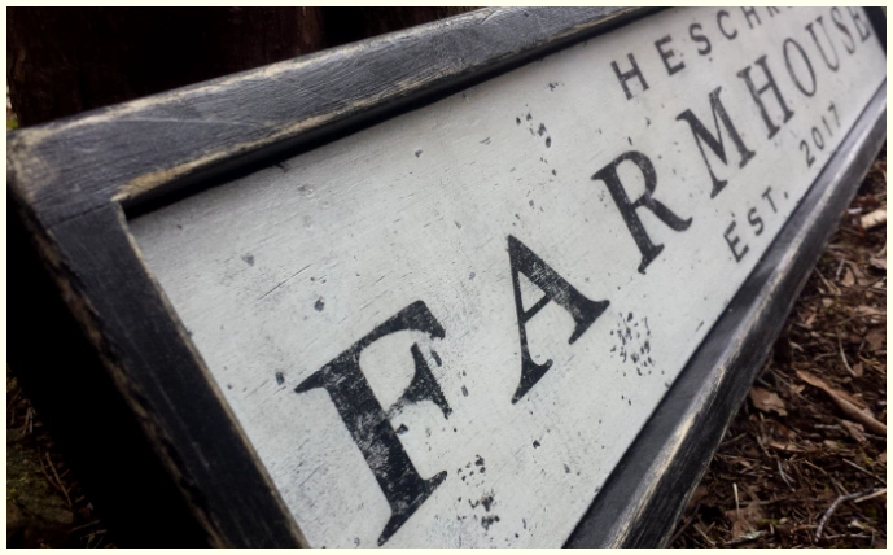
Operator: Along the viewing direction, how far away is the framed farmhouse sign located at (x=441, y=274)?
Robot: 23.3 in
